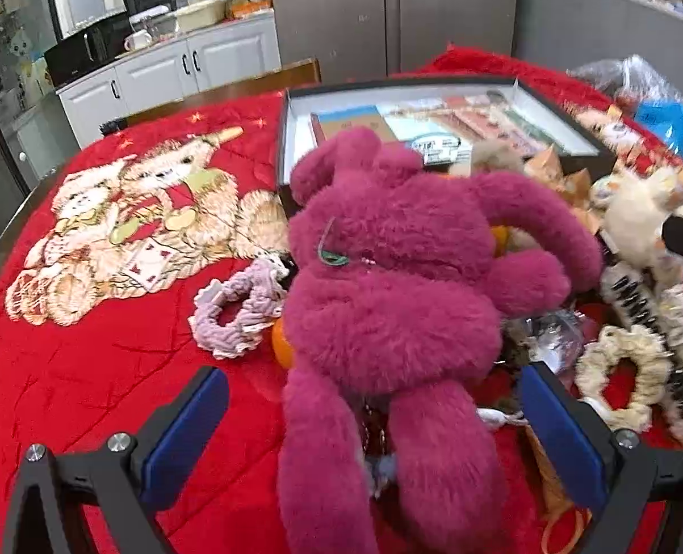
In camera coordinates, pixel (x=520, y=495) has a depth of 0.126 m.
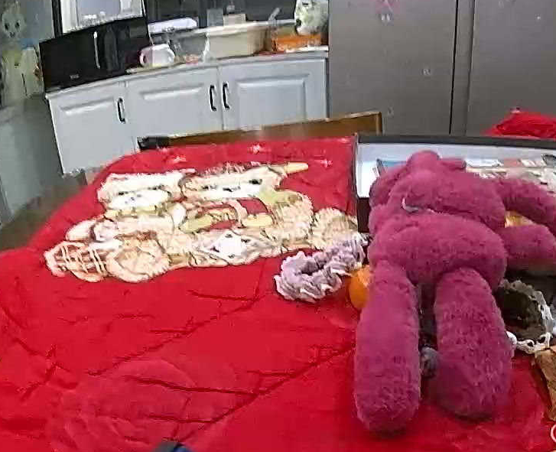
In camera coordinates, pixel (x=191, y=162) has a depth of 0.702 m.
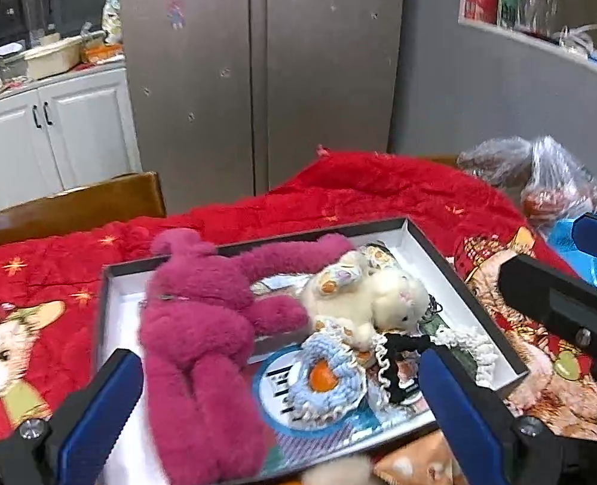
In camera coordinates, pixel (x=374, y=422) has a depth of 0.239 m.
